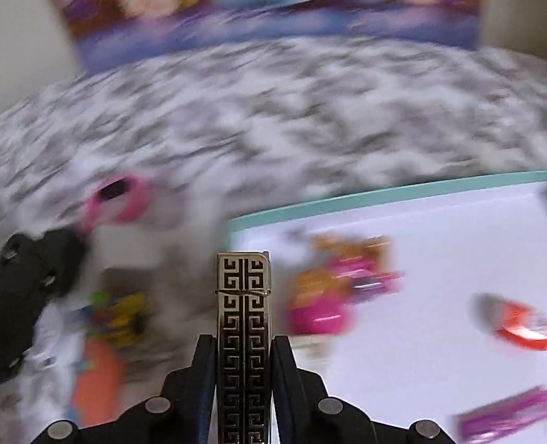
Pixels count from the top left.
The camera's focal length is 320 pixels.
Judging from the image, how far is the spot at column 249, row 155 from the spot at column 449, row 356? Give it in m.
0.215 m

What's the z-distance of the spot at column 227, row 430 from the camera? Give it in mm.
93 mm

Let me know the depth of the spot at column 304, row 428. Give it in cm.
6.7 cm

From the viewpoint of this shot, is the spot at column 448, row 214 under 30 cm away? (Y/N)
Y

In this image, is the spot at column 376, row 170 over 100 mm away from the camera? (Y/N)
Y

